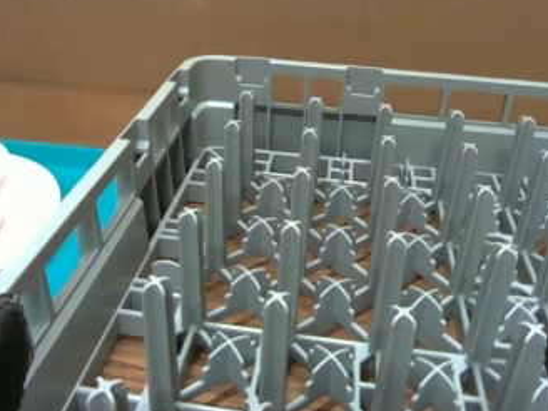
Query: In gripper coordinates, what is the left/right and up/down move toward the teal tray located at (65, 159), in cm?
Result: 19.7 cm to the left and 15.5 cm down.
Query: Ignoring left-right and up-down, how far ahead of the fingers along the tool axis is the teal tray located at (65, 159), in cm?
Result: Roughly 35.1 cm.
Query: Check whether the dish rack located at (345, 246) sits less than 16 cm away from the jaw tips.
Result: No.
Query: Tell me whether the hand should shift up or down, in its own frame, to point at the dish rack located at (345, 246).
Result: Down.
